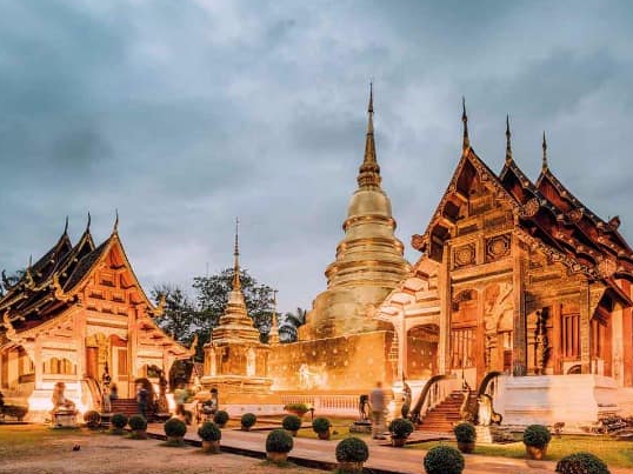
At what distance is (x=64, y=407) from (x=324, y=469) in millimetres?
13553

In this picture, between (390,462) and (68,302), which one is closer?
(390,462)

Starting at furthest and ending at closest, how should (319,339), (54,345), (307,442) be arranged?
(319,339) > (54,345) > (307,442)

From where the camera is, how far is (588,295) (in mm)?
15822

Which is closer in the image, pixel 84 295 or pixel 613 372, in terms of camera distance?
pixel 613 372

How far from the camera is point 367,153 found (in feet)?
133

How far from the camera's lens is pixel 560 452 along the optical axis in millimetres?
12017

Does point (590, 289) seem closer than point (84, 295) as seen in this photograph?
Yes

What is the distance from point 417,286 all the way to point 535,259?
4636mm

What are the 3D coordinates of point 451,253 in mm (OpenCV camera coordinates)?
(4488, 554, 19726)

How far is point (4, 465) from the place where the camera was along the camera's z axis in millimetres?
10898

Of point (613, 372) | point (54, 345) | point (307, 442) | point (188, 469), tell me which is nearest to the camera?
point (188, 469)

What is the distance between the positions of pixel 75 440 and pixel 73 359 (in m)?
7.21

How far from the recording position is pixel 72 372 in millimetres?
23892

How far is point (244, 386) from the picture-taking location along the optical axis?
2895cm

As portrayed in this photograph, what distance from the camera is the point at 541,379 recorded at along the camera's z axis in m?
16.3

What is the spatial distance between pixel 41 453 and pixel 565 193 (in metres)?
19.1

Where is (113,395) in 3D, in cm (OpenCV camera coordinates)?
(-769, 602, 2230)

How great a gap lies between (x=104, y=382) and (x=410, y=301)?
1190 cm

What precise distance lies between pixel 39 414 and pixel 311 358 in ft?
47.7

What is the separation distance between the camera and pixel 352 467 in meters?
9.13

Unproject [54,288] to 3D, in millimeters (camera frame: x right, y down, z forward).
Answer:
(-10081, 2000, 22783)

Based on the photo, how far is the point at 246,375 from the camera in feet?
96.8
